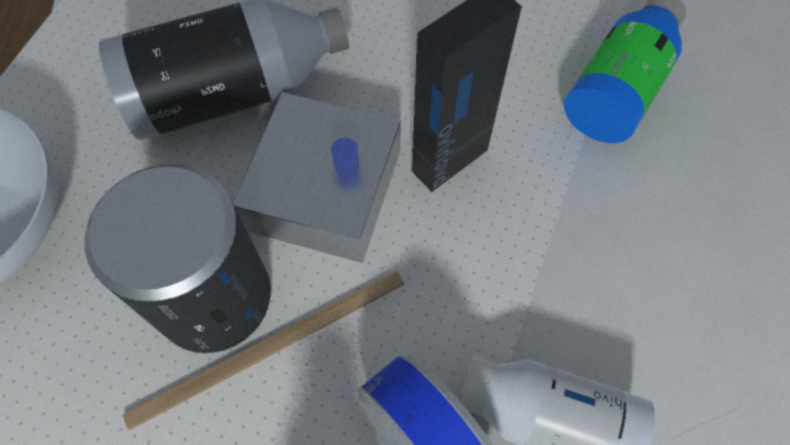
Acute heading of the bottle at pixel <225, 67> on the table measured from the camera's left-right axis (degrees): 20
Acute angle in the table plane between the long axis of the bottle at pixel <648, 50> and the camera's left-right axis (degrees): 57
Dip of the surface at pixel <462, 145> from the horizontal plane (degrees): 90
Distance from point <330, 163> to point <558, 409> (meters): 0.200
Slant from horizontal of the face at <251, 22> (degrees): 8
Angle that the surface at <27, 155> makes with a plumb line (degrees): 38
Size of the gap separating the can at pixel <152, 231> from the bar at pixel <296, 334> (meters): 0.005
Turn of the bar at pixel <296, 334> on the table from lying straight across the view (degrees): 29
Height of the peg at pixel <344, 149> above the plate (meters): 0.019
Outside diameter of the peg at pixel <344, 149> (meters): 0.017
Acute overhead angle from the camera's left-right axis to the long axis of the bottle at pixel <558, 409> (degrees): 19
